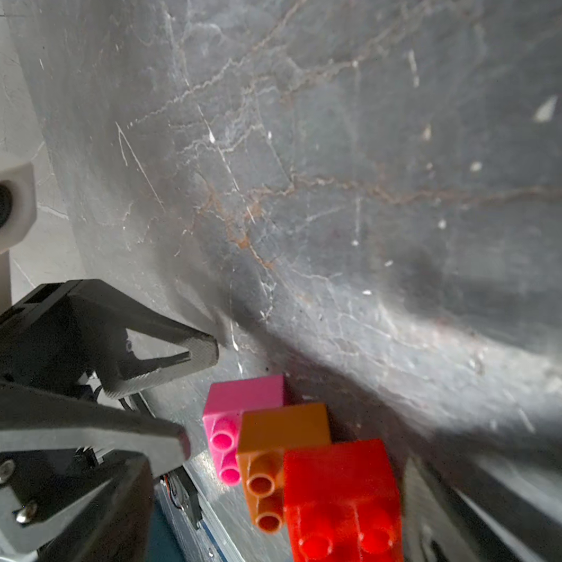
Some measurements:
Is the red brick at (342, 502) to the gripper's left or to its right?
right
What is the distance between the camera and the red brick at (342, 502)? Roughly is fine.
10 centimeters
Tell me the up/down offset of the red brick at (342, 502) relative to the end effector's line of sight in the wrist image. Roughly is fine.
down 1 centimeter
